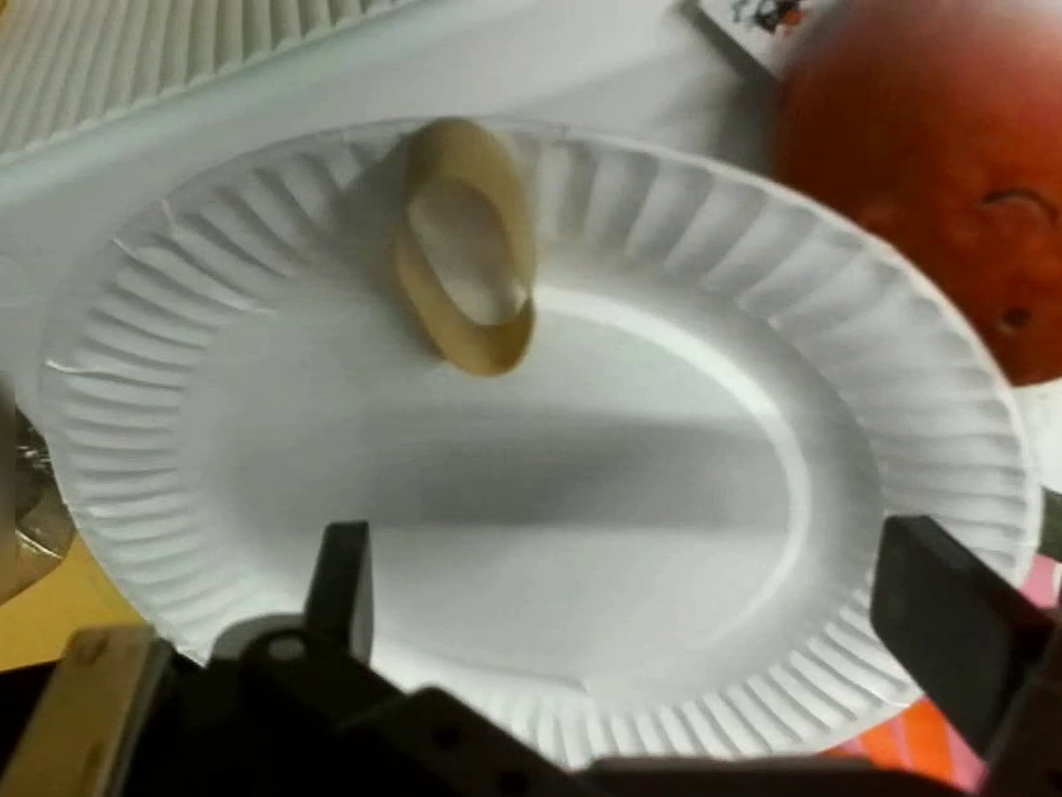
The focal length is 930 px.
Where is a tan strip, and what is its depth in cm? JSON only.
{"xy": [458, 160], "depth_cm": 15.7}
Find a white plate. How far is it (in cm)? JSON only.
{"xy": [628, 499], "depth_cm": 23.2}
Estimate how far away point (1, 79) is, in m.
0.22
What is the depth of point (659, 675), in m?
0.28
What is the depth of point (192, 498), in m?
0.24
